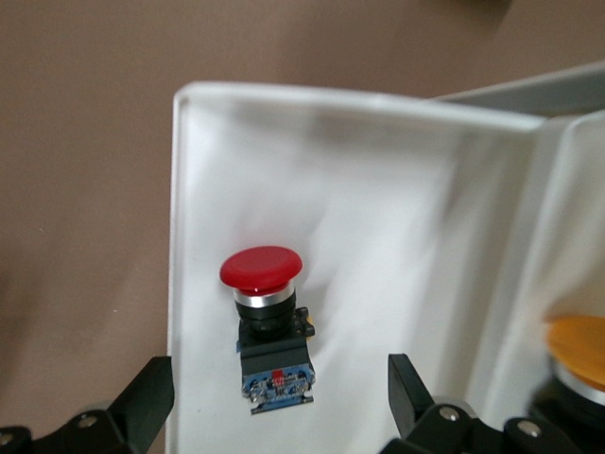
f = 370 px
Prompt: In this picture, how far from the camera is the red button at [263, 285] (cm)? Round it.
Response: 16 cm

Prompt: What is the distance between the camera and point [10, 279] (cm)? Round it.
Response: 32 cm

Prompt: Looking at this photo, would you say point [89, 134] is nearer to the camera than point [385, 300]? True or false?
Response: false

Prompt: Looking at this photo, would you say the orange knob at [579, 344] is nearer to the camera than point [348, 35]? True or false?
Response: true

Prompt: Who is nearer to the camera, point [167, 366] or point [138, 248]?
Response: point [167, 366]

